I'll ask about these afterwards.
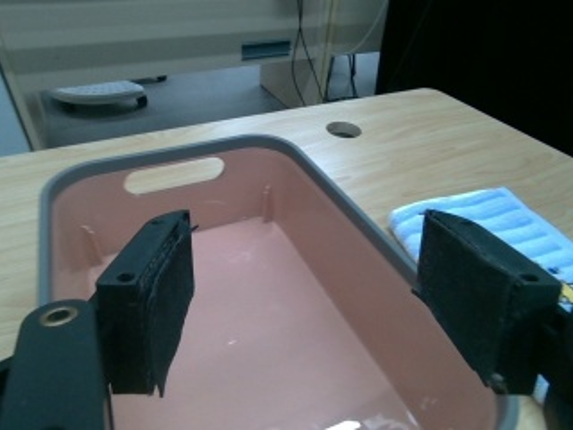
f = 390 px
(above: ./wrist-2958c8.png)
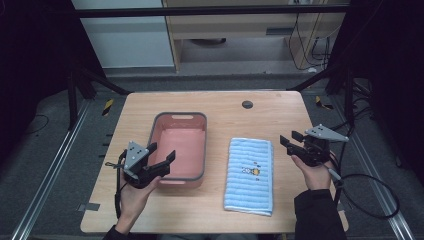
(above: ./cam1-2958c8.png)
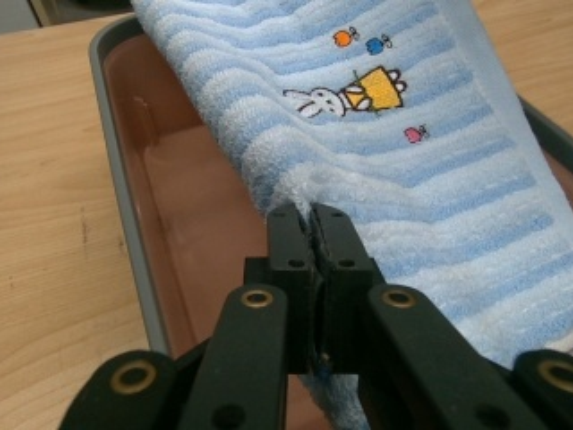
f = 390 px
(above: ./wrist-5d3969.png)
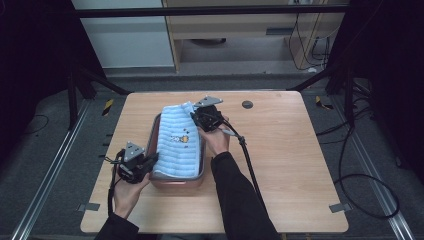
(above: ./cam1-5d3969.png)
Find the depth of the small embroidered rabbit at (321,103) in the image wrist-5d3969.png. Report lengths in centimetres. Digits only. 18.0
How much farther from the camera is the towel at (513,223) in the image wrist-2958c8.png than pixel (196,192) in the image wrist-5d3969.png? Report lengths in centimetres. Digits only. 12.8
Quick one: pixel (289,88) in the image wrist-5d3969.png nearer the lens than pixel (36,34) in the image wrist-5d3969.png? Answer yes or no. yes
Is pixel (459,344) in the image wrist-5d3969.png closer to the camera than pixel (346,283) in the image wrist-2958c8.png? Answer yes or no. yes
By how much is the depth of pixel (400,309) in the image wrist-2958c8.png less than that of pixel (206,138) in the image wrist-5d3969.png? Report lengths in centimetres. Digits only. 5.8
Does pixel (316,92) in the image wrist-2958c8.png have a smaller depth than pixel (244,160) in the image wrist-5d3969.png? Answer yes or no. no
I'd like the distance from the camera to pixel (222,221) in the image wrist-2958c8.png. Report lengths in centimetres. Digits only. 36.4
